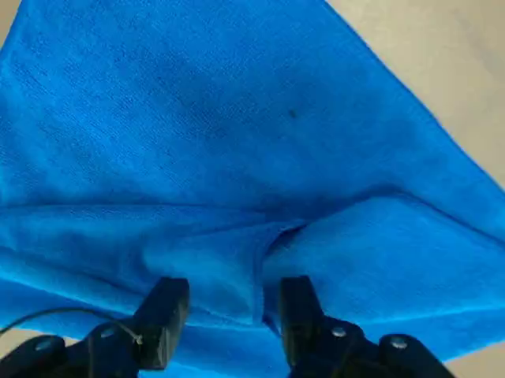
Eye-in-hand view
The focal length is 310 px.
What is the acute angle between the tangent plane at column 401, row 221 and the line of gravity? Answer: 78°
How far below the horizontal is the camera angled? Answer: 64°
